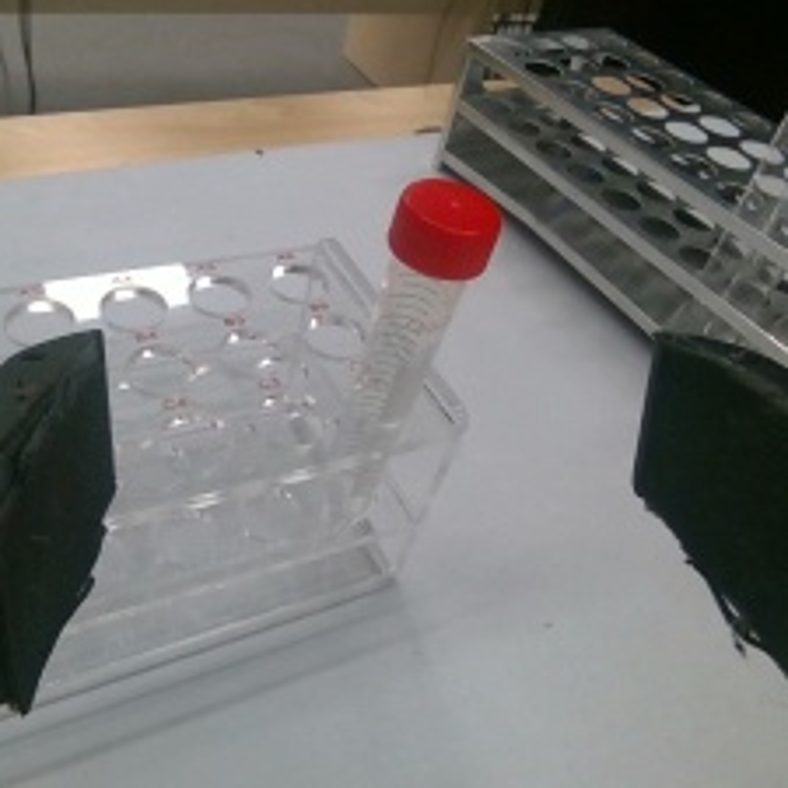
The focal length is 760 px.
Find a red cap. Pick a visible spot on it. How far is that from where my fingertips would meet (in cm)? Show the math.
Where the fingertips would meet: at (365, 381), depth ≈ 11.2 cm
Red cap: at (443, 225), depth ≈ 14.3 cm
Ahead = object depth - fingertip depth = 14.3 - 11.2 = 3.1 cm
Right of the fingertips ≈ 1.8 cm
Down from the fingertips ≈ -2.9 cm
Total distance = √(ahead² + right² + down²) = √(3.1² + 1.8² + (-2.9)²) = 4.6 cm
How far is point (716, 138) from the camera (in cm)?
33.2
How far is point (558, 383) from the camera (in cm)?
31.2
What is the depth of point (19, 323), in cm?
19.1
